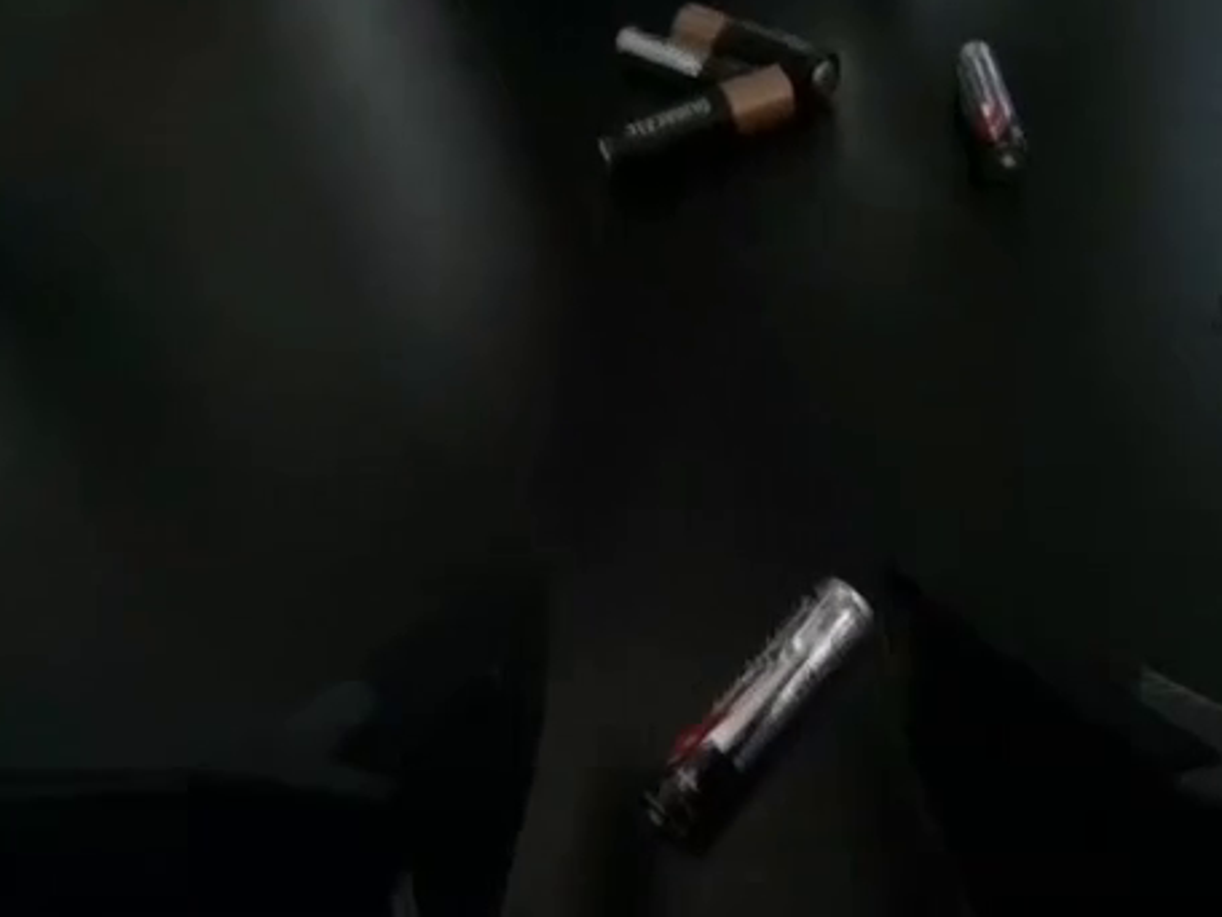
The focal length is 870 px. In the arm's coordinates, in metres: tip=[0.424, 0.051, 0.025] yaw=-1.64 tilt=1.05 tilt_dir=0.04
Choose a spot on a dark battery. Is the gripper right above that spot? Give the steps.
Dark battery: at (719, 752)
Going straight down, the gripper lands at: (733, 691)
Offset right in the image ≈ -0.003 m
Offset up in the image ≈ -0.009 m
Image right, in the arm's axes = (cos(yaw), sin(yaw)) = (cos(-1.64), sin(-1.64)) = (-0.069, -0.998)
Image up, in the arm's axes = (-sin(yaw), cos(yaw)) = (0.998, -0.069)
Move = offset right · image right + offset up · image up = -0.003 · (-0.069, -0.998) + (-0.009) · (0.998, -0.069) = (-0.009, 0.004) m
Goal = tip + move = (0.424, 0.051) + (-0.009, 0.004) = (0.415, 0.055) m
Distance to move = √((-0.009)² + 0.004²) = 0.010 m
Lined up (within 0.02 m)? 0.010 < 0.02, so yes
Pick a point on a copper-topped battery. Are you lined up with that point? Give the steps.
Copper-topped battery: at (708, 30)
Going straight down, the gripper lands at: (733, 691)
Offset right in the image ≈ 0.008 m, ignoring height (the point only appears left of the landing spot because of the viewpoint)
Offset up in the image ≈ 0.177 m
Image right, in the arm's axes = (cos(yaw), sin(yaw)) = (cos(-1.64), sin(-1.64)) = (-0.069, -0.998)
Image up, in the arm's axes = (-sin(yaw), cos(yaw)) = (0.998, -0.069)
Move = offset right · image right + offset up · image up = 0.008 · (-0.069, -0.998) + 0.177 · (0.998, -0.069) = (0.176, -0.020) m
Goal = tip + move = (0.424, 0.051) + (0.176, -0.020) = (0.600, 0.031) m
Distance to move = √(0.176² + (-0.020)²) = 0.177 m
Lined up (within 0.02 m)? 0.177 ≥ 0.02, so no
